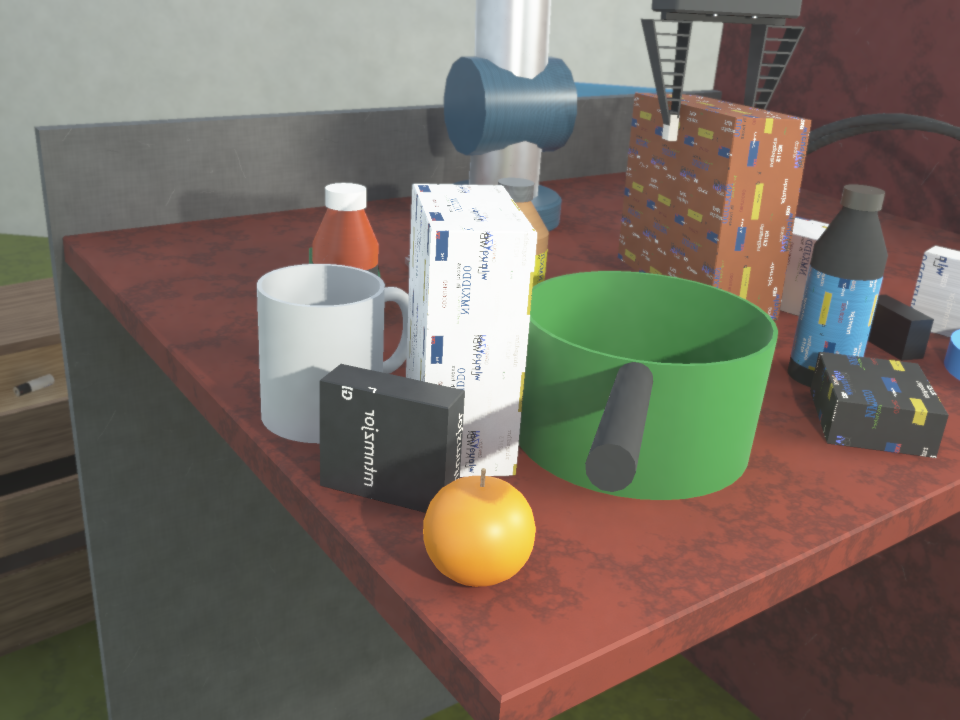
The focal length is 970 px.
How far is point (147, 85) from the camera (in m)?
3.614
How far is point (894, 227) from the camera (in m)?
1.260
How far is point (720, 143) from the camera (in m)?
0.736
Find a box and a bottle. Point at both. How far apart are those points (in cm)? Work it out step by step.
Box: pixel (714, 195), depth ≈ 74.8 cm
Bottle: pixel (841, 284), depth ≈ 74.5 cm
Gap in the image plane ≈ 11.9 cm
Depth gap = 74.8 - 74.5 = 0.3 cm
Distance = √(gap in the image plane² + depth gap²) = √(11.9² + 0.3²) = 11.9 cm
